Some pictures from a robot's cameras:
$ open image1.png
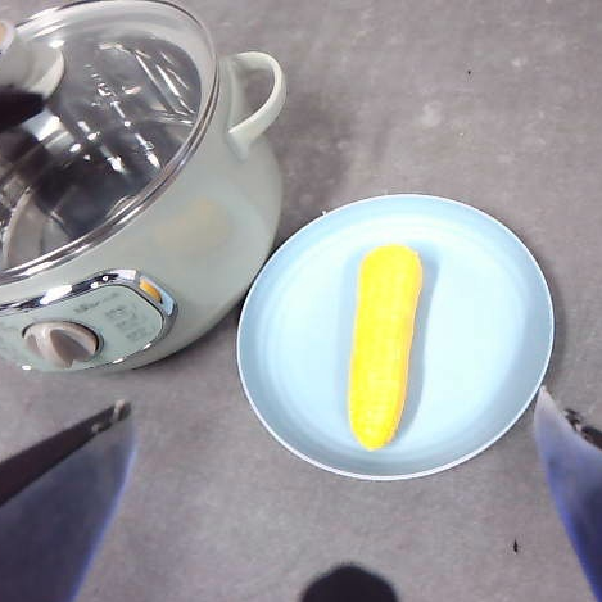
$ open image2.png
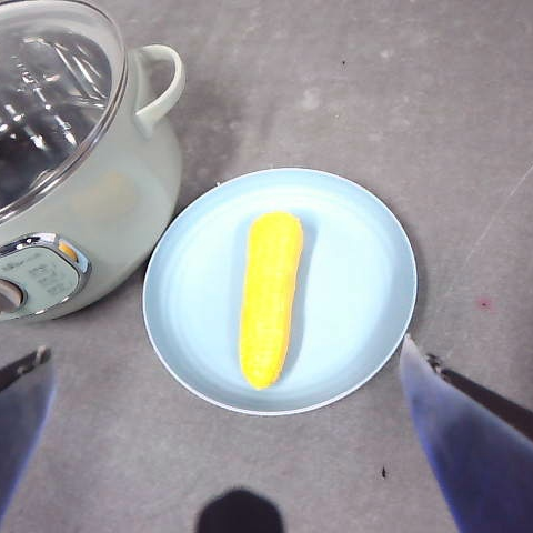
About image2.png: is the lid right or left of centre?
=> left
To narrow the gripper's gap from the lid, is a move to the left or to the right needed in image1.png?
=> left
